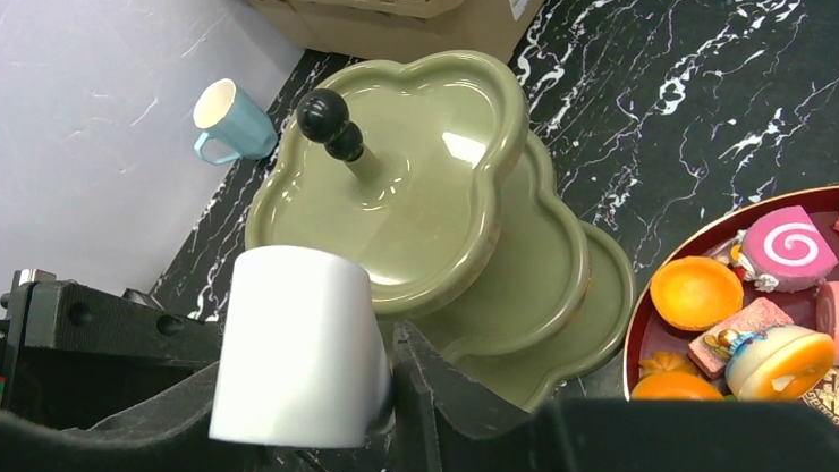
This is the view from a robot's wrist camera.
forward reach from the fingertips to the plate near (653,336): 6 inches.
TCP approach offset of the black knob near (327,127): 6 inches.
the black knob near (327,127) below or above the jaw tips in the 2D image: Above.
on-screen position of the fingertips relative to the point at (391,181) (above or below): Below.
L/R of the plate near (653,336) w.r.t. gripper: Right.
